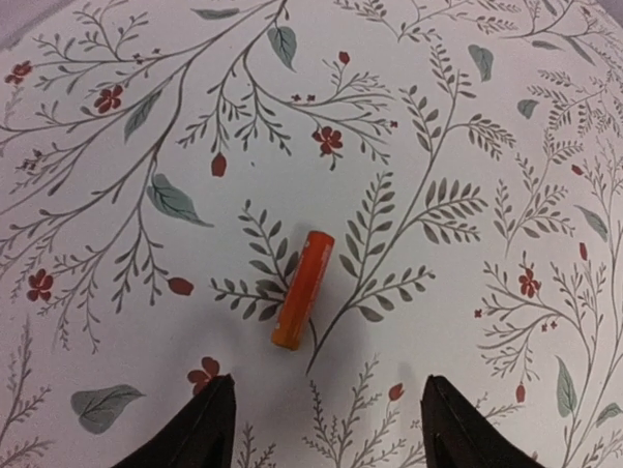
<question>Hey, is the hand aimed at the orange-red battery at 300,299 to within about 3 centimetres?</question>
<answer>yes</answer>
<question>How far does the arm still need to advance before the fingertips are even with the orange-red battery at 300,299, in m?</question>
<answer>0.033 metres</answer>
